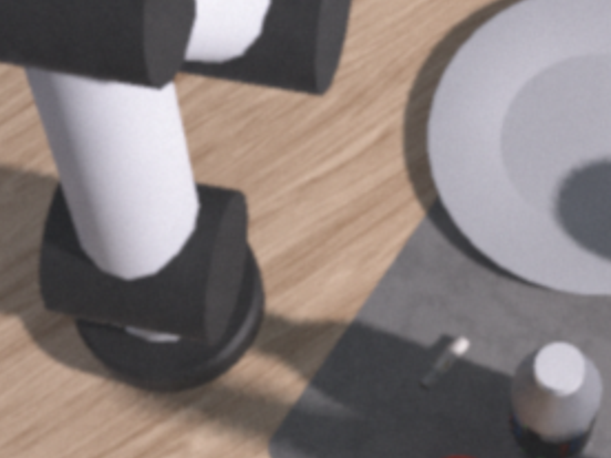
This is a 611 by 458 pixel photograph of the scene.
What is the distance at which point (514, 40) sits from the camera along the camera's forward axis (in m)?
1.27

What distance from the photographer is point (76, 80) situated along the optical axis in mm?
907

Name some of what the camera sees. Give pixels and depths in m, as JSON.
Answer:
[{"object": "plate", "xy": [601, 140], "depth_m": 1.241}]

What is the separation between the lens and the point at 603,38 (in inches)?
49.91

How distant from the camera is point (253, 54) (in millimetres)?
1010

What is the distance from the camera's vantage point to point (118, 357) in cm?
118.0
